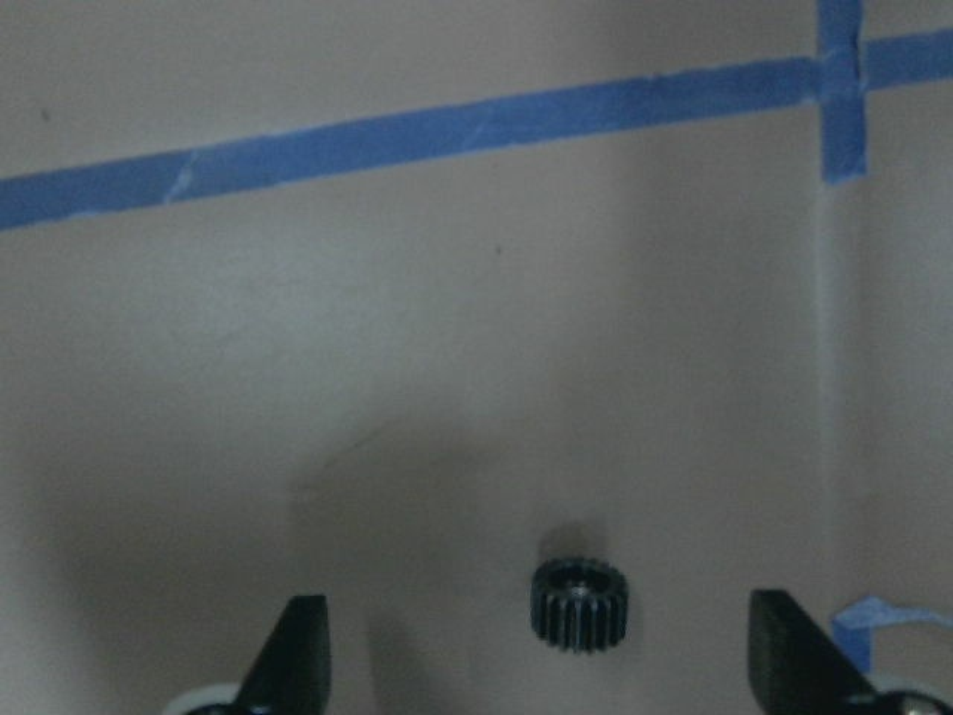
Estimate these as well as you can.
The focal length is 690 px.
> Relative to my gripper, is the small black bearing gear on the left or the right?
right
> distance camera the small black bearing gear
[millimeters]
154
